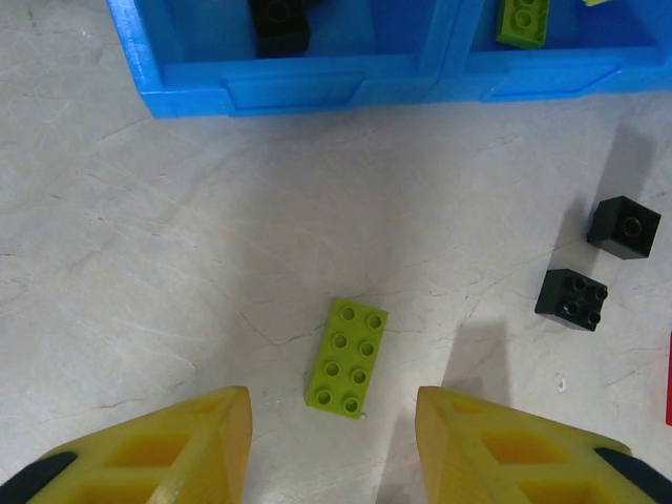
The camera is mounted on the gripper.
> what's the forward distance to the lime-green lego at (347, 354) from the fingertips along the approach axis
around 0.116 m
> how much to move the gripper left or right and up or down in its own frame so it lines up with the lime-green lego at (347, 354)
right 0.009 m / down 0.081 m
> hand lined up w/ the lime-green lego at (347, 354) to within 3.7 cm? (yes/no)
no
